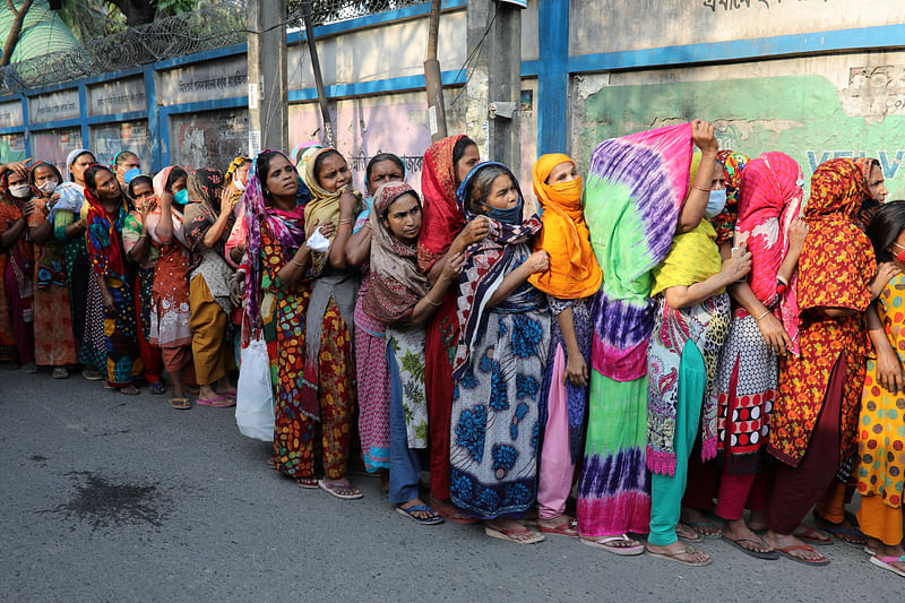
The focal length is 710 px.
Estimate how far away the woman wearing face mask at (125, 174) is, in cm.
630.3
